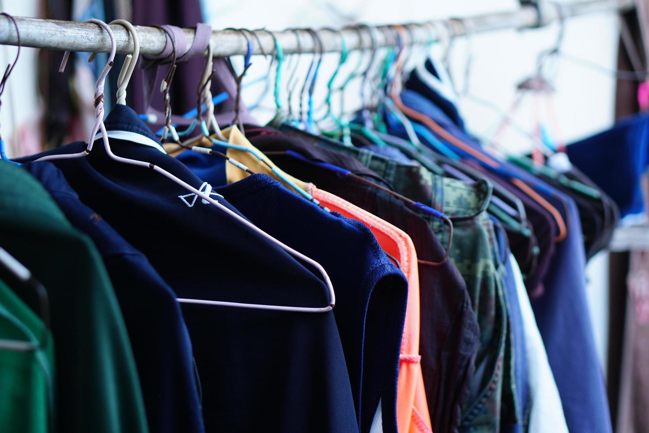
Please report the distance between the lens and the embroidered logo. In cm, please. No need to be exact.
approx. 84 cm
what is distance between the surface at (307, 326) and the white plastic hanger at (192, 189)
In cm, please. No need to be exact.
approx. 17 cm
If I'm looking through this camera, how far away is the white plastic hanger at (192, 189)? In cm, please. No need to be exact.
approx. 82 cm
